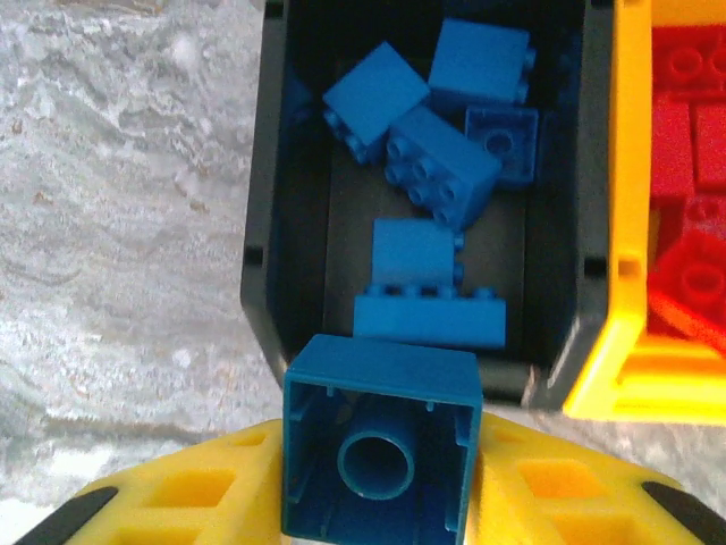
1. Would the lens need a longer focus distance for the blue lego at pixel column 383, row 414 than for the blue brick at pixel column 447, row 175?
No.
2. Were the two exactly the same model, which would appear bigger in this gripper's view, the blue lego at pixel column 383, row 414 or the blue brick at pixel column 447, row 175?
The blue lego.
